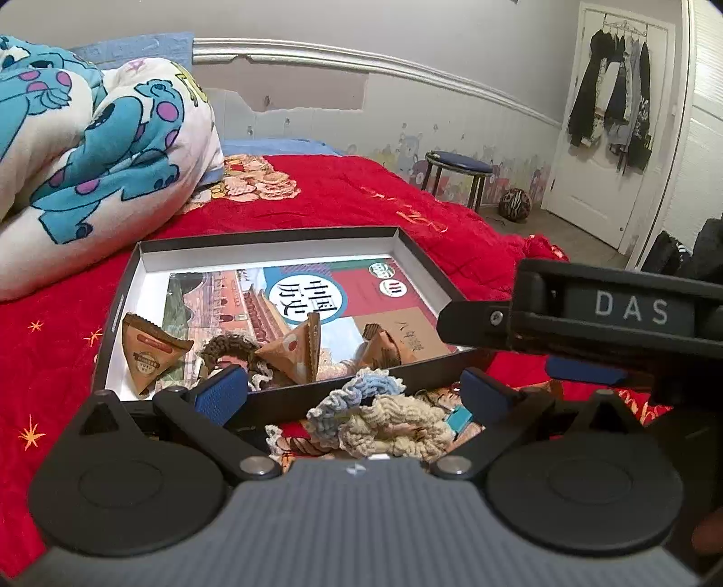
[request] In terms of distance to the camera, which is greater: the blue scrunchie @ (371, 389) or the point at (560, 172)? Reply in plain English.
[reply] That would be the point at (560, 172).
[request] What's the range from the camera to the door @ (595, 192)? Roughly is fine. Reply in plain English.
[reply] The depth is 2225 mm.
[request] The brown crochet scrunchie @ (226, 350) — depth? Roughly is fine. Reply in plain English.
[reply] It's about 258 mm away.
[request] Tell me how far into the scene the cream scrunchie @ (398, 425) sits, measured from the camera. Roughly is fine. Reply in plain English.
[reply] Roughly 208 mm from the viewpoint.
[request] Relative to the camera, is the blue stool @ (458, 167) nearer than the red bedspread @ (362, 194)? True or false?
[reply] False
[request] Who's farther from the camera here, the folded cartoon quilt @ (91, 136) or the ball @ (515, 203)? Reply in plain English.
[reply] The ball, by depth.
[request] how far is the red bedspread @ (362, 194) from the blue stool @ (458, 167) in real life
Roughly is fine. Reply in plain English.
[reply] I get 824 mm.
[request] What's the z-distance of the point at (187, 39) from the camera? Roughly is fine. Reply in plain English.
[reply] 788 mm from the camera.
